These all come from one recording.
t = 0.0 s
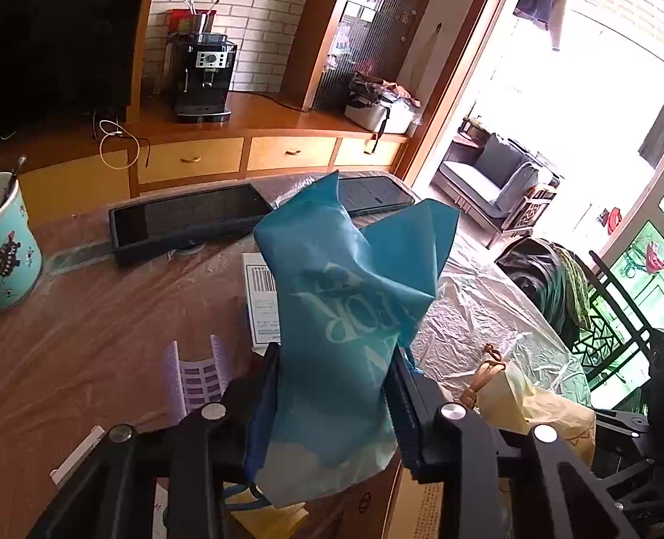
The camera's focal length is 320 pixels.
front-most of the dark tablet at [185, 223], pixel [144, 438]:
pixel [144, 438]
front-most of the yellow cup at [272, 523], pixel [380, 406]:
pixel [380, 406]
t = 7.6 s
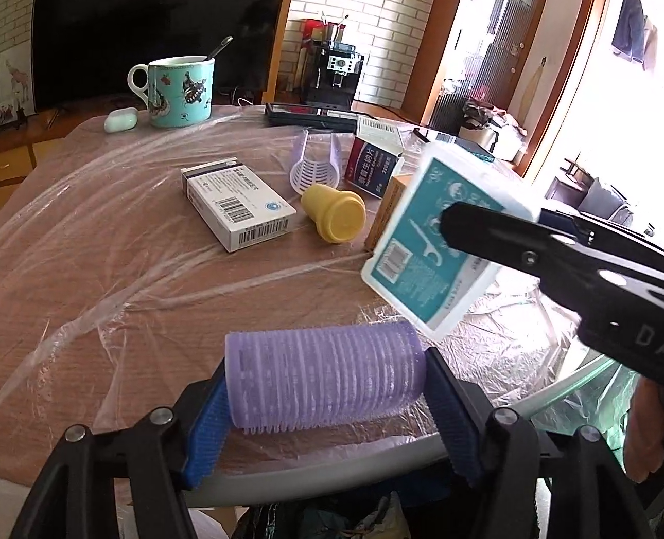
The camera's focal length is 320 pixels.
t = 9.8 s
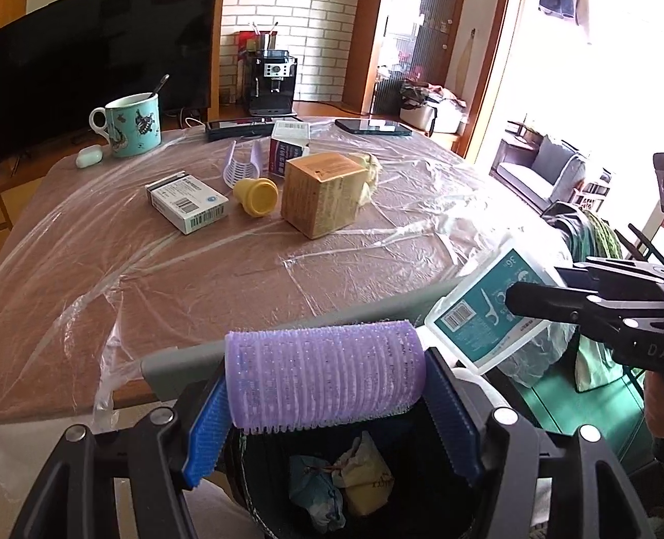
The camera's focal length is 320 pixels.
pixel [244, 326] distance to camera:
196 mm
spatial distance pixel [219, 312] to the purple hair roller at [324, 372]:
128 mm
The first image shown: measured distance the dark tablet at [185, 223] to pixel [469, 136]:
2877 mm
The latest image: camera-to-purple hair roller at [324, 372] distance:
96 mm
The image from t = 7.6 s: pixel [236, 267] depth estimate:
179 mm
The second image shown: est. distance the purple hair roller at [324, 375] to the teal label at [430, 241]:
69 mm
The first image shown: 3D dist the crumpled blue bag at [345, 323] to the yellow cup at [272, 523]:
116 mm
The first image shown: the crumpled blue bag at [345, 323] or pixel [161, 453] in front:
pixel [161, 453]
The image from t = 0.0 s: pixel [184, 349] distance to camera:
198 mm
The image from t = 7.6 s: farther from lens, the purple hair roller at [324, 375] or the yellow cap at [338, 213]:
the yellow cap
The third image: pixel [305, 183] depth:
245 mm
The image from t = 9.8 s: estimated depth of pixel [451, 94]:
1545 mm
